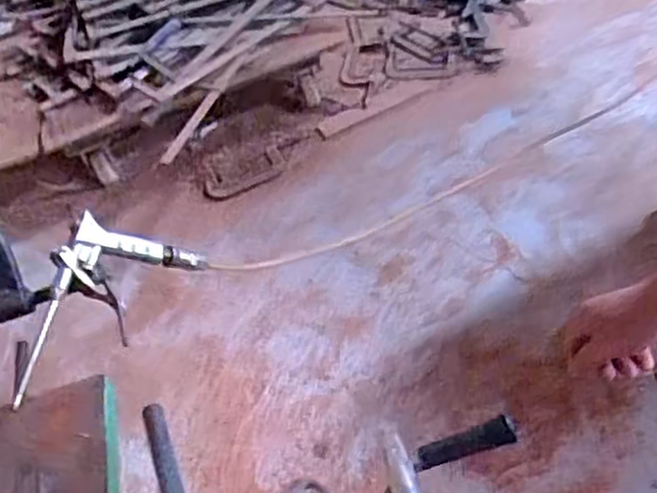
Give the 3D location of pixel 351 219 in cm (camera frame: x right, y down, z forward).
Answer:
(7.2, -7.1, 188.4)

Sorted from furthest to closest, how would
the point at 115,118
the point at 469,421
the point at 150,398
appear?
1. the point at 115,118
2. the point at 150,398
3. the point at 469,421

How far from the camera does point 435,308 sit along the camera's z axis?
5.366ft

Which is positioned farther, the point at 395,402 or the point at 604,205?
the point at 604,205

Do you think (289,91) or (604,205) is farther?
(289,91)

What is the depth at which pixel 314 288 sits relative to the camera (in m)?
1.761

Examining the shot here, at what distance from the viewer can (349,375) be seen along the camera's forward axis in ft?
5.091

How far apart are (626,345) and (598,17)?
1891mm

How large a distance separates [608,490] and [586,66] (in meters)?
1.330

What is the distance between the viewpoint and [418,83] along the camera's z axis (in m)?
2.128

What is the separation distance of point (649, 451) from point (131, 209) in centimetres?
158.8

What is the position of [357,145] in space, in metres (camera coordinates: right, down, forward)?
(0.098, -0.299, 2.066)

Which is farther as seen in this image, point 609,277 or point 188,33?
point 188,33

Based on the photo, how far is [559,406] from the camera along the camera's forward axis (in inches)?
57.03

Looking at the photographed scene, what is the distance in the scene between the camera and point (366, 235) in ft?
6.031

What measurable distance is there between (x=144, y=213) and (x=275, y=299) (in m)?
0.642

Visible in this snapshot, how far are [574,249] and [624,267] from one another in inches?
5.24

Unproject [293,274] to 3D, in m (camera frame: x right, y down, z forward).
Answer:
(-0.082, 0.076, 1.802)

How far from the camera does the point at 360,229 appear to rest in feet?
6.088

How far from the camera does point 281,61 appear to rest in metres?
2.050

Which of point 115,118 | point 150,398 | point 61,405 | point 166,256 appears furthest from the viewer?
point 115,118

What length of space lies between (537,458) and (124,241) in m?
0.984

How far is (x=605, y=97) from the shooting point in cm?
190.8
